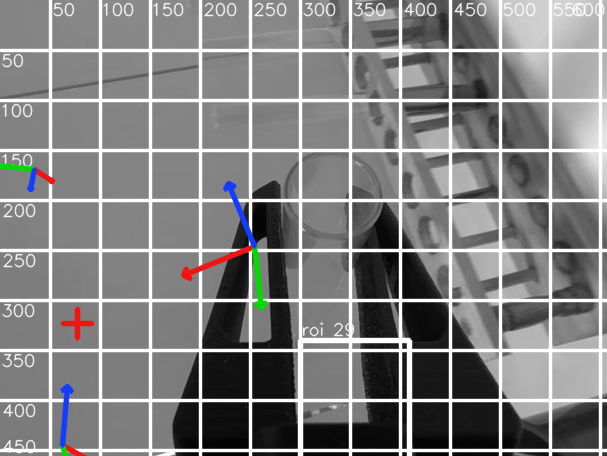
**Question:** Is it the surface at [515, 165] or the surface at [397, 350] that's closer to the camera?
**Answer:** the surface at [397, 350]

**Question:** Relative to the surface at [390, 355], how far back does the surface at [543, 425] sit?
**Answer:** 5.0 inches

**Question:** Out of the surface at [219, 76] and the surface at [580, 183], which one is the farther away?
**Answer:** the surface at [219, 76]

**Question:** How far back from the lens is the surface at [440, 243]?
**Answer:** 10.0 inches

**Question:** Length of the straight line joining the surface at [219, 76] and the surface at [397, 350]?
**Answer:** 20.1 inches

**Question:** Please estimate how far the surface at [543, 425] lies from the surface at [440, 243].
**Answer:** 3.8 inches

